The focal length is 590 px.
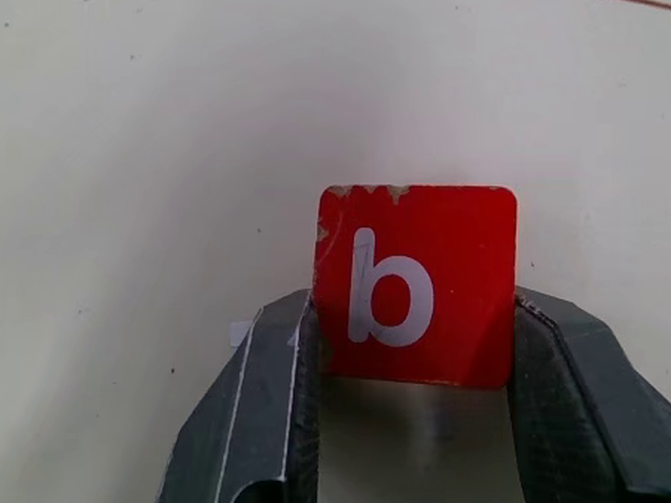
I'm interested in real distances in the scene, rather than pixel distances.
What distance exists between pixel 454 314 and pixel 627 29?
95 millimetres

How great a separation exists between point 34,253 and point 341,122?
0.225 ft

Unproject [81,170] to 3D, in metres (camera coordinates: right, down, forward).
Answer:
(-0.054, -0.017, 0.121)

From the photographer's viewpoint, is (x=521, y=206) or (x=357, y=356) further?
(x=521, y=206)

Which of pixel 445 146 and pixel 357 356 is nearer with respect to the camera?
pixel 357 356

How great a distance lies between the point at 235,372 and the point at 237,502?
0.018 m

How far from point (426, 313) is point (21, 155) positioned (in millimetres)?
92

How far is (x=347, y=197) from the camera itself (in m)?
0.099

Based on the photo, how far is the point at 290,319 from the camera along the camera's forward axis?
0.084 m

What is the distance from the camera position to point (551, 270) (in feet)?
0.369

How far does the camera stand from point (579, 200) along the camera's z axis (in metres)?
0.119

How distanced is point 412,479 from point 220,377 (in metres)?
0.041

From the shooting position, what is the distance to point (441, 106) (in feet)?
0.427

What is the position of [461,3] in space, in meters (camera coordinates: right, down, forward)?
(0.030, -0.060, 0.145)

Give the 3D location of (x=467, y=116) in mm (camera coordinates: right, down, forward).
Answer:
(28, -29, 129)

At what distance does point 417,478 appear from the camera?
0.095m

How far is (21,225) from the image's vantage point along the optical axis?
0.115 meters

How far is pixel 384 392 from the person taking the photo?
10.2 cm

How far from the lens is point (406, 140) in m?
0.126

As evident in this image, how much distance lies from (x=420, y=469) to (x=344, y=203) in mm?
46

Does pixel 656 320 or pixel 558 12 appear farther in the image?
pixel 558 12
